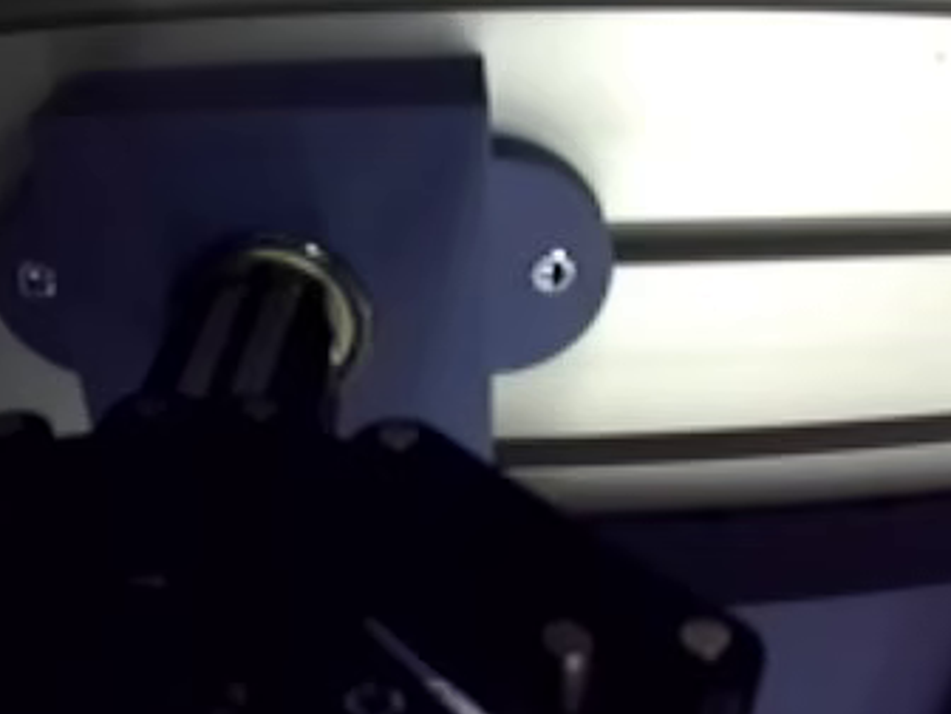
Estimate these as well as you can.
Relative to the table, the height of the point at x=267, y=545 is 10 centimetres.
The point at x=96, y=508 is 9 centimetres above the table.
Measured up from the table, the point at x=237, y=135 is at 2 centimetres.
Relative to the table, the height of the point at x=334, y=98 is 2 centimetres.
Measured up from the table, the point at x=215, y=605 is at 11 centimetres.
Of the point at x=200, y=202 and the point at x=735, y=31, the point at x=200, y=202 is higher.
